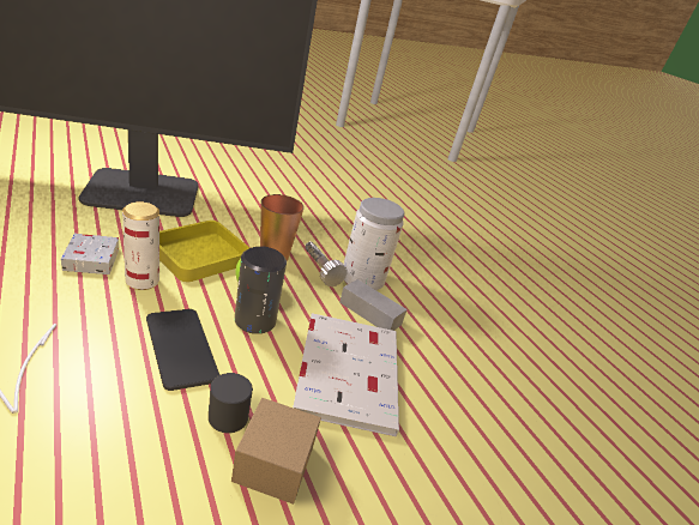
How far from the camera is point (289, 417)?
1.919 feet

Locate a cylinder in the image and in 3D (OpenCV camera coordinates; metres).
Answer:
(229, 402), at (-0.140, 0.163, 0.586)

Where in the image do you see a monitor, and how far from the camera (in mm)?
[140, 38], 913 mm

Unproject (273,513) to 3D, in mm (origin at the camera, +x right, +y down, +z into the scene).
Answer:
(-82, 272, 541)

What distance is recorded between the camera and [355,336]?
2.642 feet

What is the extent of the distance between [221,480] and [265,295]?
266 mm

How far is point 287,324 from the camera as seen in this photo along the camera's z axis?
815 mm

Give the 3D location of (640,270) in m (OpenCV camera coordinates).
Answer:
(0.675, 0.020, 1.267)

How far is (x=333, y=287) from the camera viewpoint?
932 millimetres

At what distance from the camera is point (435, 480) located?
24.76 inches

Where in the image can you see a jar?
(373, 241)

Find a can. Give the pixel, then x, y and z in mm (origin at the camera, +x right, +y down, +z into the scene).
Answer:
[142, 245], at (-312, -26, 758)

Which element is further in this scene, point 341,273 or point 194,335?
point 341,273

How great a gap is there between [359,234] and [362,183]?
1.616ft

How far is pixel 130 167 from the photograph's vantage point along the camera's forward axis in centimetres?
104.3

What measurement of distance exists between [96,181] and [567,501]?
100.7 cm

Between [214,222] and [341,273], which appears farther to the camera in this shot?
[214,222]

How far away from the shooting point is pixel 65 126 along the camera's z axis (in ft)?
4.187

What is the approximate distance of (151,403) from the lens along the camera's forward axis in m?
0.625

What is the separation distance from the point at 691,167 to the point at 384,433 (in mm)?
2075
